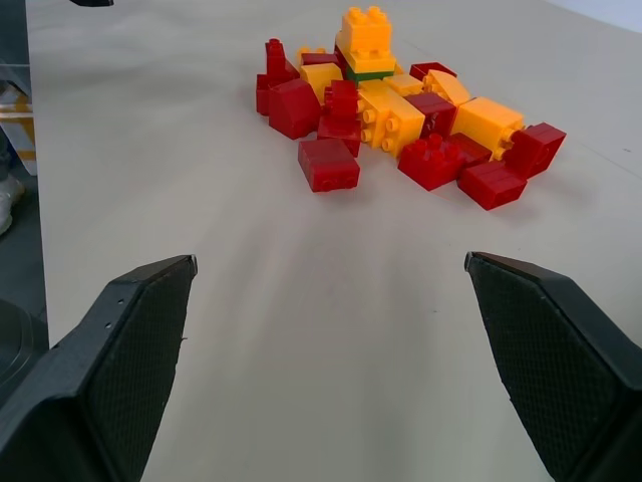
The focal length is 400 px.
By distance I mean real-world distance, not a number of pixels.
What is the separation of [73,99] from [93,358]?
0.33 m

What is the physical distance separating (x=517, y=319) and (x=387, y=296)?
0.12 metres

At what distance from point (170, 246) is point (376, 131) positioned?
0.17 m

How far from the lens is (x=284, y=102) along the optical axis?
28.5 cm

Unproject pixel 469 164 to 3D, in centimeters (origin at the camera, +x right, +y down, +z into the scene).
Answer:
(10.6, -5.1, 27.1)

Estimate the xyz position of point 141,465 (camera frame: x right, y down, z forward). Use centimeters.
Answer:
(-3.1, 4.0, 6.9)

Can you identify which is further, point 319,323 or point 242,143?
point 242,143

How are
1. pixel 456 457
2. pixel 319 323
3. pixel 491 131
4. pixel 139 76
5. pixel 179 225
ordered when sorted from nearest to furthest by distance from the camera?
pixel 456 457 < pixel 319 323 < pixel 179 225 < pixel 491 131 < pixel 139 76

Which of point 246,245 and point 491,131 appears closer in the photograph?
point 246,245

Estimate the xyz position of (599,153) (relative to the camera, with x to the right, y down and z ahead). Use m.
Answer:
(0.228, -0.069, 0.315)

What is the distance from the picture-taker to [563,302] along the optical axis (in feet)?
0.23

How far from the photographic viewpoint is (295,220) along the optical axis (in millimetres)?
236

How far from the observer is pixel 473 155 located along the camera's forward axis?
276 mm

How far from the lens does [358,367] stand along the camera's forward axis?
173mm

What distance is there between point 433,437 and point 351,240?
11.1 centimetres

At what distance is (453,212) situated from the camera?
253 millimetres

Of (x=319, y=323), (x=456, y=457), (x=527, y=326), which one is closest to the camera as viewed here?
(x=527, y=326)

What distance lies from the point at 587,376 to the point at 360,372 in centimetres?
11.8

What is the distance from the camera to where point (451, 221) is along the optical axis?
9.72 inches

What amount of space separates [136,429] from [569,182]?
31.4cm

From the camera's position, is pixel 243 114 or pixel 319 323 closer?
pixel 319 323

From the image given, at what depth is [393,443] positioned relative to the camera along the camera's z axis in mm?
150

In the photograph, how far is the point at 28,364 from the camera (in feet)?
1.33
